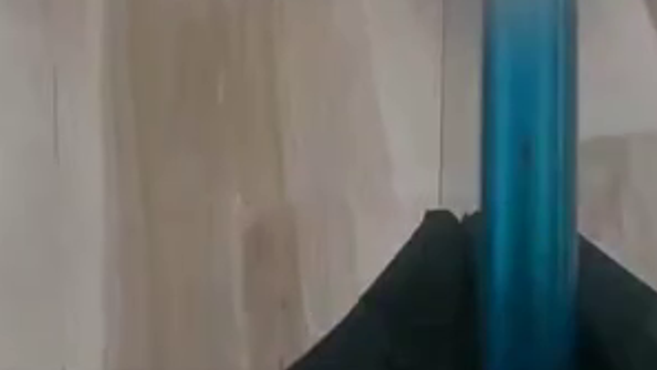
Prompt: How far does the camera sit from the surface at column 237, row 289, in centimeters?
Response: Approximately 19.8 cm.

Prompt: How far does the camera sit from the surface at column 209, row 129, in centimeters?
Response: Approximately 21.5 cm.

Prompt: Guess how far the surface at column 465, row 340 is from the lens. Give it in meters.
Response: Approximately 0.070 m.

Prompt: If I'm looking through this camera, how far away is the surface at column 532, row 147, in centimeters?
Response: Approximately 6.6 cm.

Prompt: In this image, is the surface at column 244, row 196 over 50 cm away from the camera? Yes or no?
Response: No.

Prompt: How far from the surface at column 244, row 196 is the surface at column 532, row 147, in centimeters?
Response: Approximately 14.8 cm.

